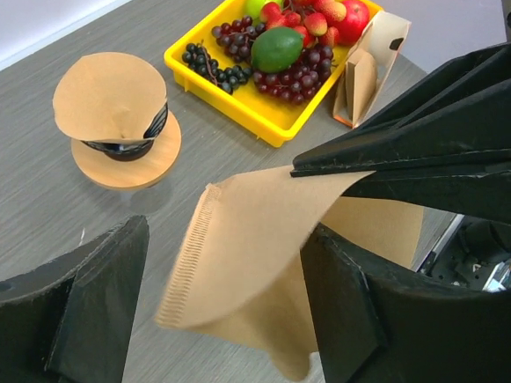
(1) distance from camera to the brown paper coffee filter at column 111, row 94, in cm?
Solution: Approximately 36 centimeters.
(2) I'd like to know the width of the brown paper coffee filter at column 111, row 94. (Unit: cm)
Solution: Approximately 10 centimeters.
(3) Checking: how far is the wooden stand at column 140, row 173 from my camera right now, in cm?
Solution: Approximately 37 centimeters.
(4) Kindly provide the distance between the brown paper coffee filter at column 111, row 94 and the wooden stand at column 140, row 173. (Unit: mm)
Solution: Approximately 88 millimeters.
